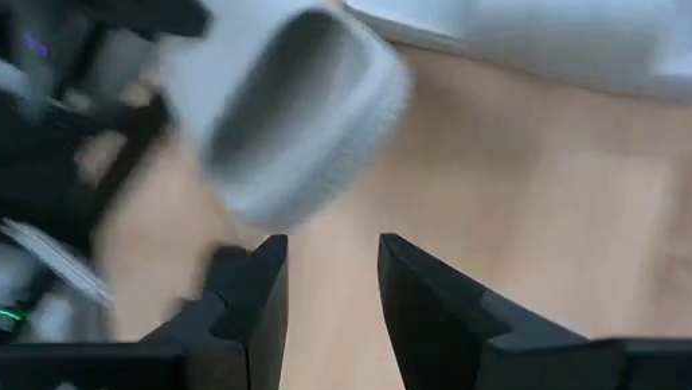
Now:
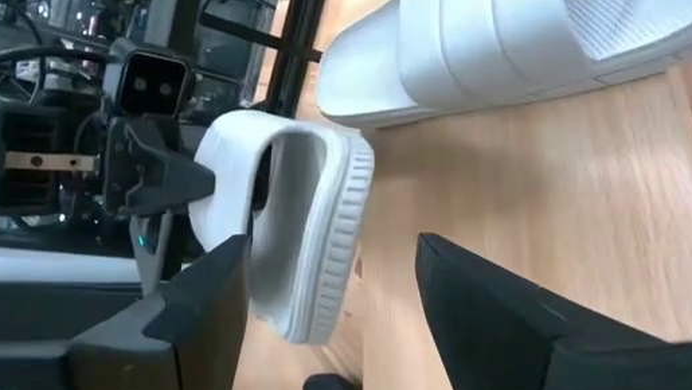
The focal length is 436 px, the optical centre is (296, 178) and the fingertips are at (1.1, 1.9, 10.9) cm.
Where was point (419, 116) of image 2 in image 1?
[439, 46]
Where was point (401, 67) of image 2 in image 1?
out of view
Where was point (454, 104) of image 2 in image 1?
[494, 52]
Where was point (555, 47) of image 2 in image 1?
[632, 47]
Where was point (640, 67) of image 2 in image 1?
[677, 93]
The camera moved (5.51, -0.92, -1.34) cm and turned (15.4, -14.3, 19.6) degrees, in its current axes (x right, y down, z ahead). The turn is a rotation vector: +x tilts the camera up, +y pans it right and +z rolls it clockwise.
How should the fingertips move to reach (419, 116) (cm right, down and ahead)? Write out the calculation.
Same point in image 1: (439, 46)
Lens distortion: small
Corrected for the turn = (439, 46) rotated by (-15.4, 14.3, -19.6) degrees = (520, 98)
Disparity in x = 520 - 419 = 101 px
Pixels from centre = 520 - 296 = 224 px
Depth = (focal length × move right - pixels from centre × move ahead) / disparity = (436 × 5.51 - 224 × (-1.34)) / 101 = (2402.36 - (-300.16)) / 101 = 2702.52 / 101 = 26.8 cm
Right of the camera = (x - centre x) × depth / focal length = (419 - 296) × 26.8 / 436 = 7.6 cm
Down from the camera = (y - centre y) × depth / focal length = (116 - 178) × 26.8 / 436 = -3.8 cm
Offset = (right, down, depth) - fingertips = (7.6, -3.8, 26.8) - (1.1, 1.9, 10.9) = (6.5, -5.7, 15.9) cm
Between the fingers? no
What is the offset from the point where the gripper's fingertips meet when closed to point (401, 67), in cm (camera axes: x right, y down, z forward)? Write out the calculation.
Same point in image 1: out of view, so can't triangulate
Depth ≈ 20.4 cm
Right of the camera = (x - centre x) × depth / focal length = (401 - 296) × 20.4 / 436 = 4.9 cm
Down from the camera = (y - centre y) × depth / focal length = (67 - 178) × 20.4 / 436 = -5.2 cm
Offset = (right, down, depth) - fingertips = (4.9, -5.2, 20.4) - (1.1, 1.9, 10.9) = (3.8, -7.1, 9.5) cm
Between the fingers? no
